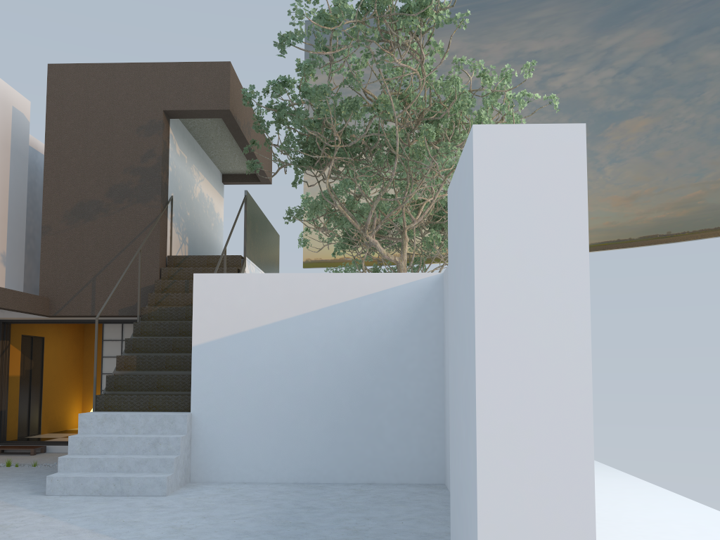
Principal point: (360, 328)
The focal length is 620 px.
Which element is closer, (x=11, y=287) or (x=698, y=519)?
(x=698, y=519)

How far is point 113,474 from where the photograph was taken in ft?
19.7

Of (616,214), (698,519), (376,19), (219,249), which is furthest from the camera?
(616,214)

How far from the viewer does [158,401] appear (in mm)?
6868

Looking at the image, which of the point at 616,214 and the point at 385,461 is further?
the point at 616,214

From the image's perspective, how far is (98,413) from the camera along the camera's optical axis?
6.54m

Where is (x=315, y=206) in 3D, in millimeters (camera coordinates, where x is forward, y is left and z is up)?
(9550, 687, 1882)

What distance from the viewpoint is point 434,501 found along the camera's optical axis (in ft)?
18.5

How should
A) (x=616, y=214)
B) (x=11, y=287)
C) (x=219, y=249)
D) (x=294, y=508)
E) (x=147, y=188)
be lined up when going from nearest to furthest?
1. (x=294, y=508)
2. (x=147, y=188)
3. (x=11, y=287)
4. (x=219, y=249)
5. (x=616, y=214)

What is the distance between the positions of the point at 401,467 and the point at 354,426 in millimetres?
661

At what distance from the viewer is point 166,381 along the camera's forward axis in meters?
7.12

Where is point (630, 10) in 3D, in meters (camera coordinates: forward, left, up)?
(18.21, -7.93, 9.34)

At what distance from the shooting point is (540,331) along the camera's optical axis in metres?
2.62

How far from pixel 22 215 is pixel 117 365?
456cm

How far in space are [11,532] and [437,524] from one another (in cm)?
316

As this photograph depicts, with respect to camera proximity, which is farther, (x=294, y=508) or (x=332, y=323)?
(x=332, y=323)

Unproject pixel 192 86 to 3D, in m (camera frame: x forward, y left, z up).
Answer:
(9.14, 2.47, 3.56)

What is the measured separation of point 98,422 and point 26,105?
22.1ft

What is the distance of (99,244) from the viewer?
9.01 metres

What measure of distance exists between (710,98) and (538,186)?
17.4m

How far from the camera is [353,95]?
21.5m

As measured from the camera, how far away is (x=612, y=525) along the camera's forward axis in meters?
7.83

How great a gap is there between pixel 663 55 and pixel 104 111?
51.2ft
